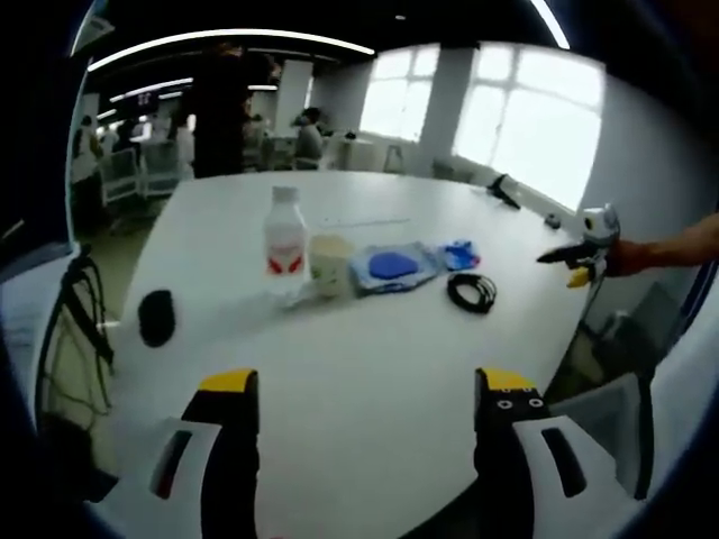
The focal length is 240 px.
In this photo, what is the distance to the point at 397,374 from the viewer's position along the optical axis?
0.28 meters

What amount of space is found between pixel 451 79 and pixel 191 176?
333.5cm

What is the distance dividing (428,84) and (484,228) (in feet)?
10.56

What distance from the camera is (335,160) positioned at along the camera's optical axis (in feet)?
11.17

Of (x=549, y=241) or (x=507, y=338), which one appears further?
(x=549, y=241)

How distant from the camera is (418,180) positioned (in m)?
1.32

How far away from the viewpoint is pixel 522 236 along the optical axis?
89.6 cm

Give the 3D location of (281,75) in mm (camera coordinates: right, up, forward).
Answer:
(-1996, 4476, 3910)

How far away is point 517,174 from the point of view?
211.0cm

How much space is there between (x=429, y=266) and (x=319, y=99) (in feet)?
22.96

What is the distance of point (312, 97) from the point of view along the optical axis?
216.88 inches

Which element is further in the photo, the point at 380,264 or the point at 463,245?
the point at 463,245

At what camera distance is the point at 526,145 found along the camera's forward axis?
6.242 ft

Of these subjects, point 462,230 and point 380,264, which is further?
point 462,230

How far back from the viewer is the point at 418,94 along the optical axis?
2.92 metres

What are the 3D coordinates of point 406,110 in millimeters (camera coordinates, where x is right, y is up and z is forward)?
(623, 2567, 3225)

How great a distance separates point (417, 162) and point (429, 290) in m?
3.38

